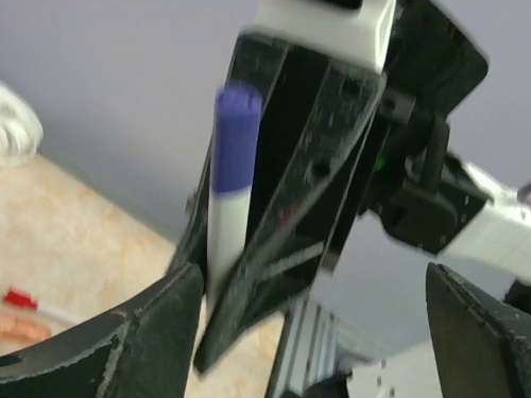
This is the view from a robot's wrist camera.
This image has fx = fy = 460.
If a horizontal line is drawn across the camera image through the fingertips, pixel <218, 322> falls below it.
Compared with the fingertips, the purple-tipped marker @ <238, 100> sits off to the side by 0.8 in to the left.
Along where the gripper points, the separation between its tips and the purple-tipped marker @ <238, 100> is 0.7 in.
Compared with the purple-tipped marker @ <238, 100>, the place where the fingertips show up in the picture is lower.
